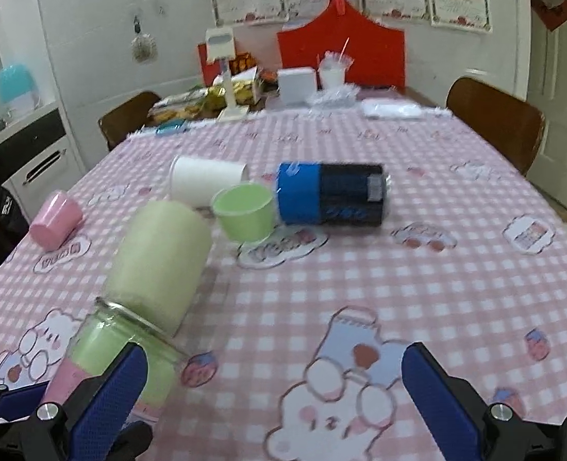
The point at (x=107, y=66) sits 110 cm from the camera.
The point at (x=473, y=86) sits 75 cm from the camera.
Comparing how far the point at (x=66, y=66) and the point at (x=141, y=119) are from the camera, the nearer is the point at (x=141, y=119).
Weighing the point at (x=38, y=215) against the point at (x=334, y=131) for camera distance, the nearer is the point at (x=38, y=215).
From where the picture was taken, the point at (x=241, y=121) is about 71 cm away.
